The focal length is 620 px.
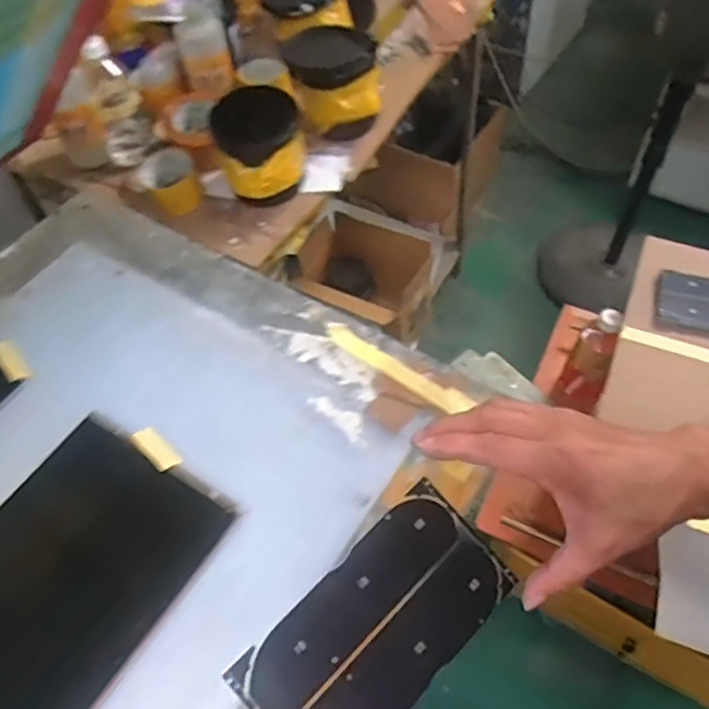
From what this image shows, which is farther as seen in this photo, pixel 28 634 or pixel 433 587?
pixel 28 634

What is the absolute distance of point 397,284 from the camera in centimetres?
149.6

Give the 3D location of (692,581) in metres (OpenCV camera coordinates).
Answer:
(0.438, 0.295, 0.799)

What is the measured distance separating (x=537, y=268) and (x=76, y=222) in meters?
1.366

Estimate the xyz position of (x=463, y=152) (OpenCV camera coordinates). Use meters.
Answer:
(0.291, -0.542, 1.650)

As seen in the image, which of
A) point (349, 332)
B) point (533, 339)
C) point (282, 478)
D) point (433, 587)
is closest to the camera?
point (433, 587)

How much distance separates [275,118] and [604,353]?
1.985 ft

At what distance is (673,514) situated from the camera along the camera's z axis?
0.350 metres

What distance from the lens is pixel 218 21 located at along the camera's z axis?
3.063ft

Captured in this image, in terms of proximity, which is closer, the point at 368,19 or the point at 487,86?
the point at 368,19

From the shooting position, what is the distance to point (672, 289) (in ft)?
2.798

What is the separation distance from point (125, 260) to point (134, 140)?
266 mm

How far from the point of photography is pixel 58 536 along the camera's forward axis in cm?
98.9

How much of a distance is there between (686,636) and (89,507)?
89.0cm

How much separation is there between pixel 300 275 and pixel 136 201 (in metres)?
0.586

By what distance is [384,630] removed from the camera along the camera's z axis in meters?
0.362

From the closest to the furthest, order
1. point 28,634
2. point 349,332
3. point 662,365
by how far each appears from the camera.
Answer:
point 349,332 → point 662,365 → point 28,634

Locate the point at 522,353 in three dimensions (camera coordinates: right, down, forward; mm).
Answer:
(492, -3, 1809)

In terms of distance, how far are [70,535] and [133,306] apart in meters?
0.465

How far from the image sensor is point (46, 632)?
95.2cm

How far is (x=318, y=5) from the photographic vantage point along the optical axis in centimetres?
95.6

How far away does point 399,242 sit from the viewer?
56.12 inches

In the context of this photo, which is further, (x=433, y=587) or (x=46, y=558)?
(x=46, y=558)
